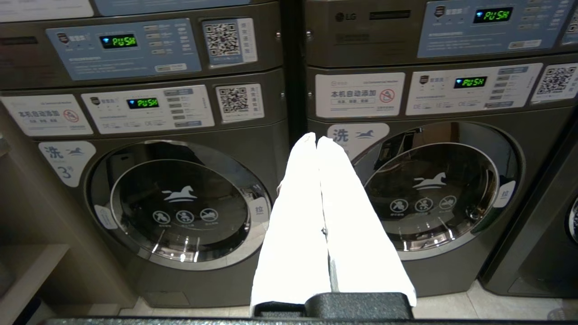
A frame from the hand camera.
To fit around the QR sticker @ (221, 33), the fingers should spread 2.6 in.
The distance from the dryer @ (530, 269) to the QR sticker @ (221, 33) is 51.7 in.
